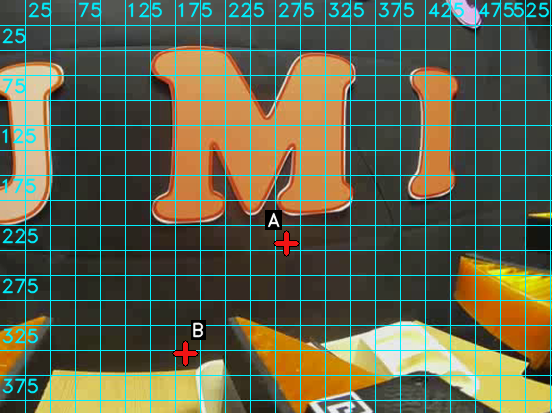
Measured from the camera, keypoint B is 70.0 cm away.
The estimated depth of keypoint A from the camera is 69.1 cm.
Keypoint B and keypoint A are 33.8 cm apart.
